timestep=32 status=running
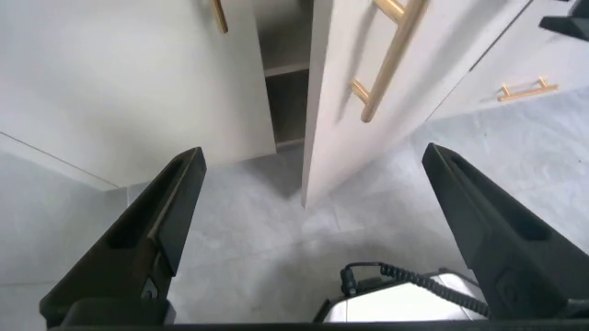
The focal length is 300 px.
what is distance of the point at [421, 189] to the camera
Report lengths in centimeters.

~83.3 centimeters.

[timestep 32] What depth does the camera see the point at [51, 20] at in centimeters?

~27.3 centimeters.

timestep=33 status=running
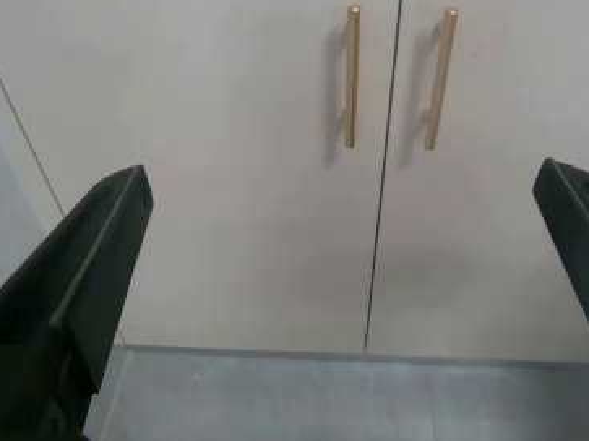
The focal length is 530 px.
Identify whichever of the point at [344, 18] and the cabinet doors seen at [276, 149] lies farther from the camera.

The cabinet doors seen at [276, 149].

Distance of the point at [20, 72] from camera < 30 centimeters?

No.

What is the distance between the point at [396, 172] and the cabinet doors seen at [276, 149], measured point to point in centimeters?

~12.9 centimeters.

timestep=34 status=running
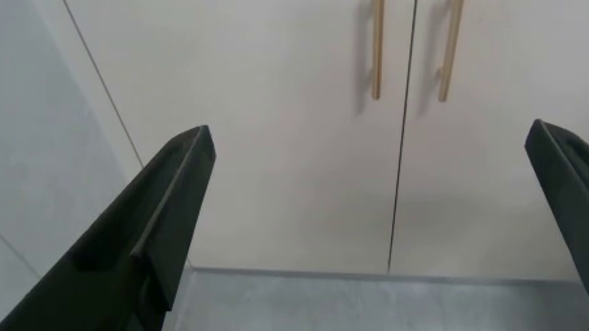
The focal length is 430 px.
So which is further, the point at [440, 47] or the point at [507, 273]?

The point at [507, 273].

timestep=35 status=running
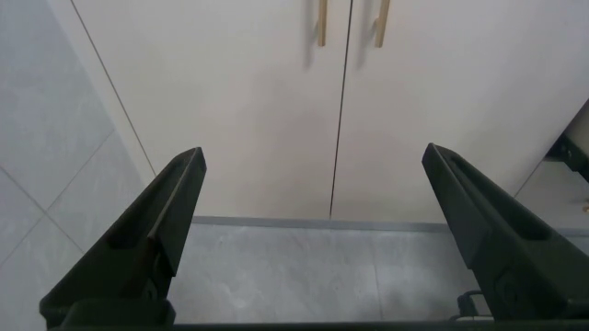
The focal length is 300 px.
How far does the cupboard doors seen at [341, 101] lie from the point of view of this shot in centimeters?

~48.7 centimeters.

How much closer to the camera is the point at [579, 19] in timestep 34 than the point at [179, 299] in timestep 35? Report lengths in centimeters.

29.8 centimeters.

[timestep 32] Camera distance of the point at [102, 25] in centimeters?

~28.9 centimeters.

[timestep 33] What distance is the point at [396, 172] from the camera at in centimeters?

~55.3 centimeters.

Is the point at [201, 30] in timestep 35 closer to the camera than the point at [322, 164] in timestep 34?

Yes.

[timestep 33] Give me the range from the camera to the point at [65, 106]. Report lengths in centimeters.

~52.1 centimeters.

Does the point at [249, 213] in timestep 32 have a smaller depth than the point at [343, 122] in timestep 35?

No.

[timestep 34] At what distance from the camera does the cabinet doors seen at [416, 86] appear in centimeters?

~49.2 centimeters.

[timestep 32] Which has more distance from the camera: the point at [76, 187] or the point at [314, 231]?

The point at [314, 231].

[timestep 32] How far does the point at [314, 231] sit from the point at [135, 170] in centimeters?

~45.4 centimeters.

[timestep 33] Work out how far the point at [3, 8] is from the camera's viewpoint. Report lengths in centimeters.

~45.0 centimeters.

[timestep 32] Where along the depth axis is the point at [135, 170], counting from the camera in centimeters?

~61.8 centimeters.

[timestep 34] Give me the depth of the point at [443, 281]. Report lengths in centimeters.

~88.3 centimeters.

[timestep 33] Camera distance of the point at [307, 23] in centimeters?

~43.8 centimeters.

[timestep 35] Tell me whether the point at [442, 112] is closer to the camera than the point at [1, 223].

No.

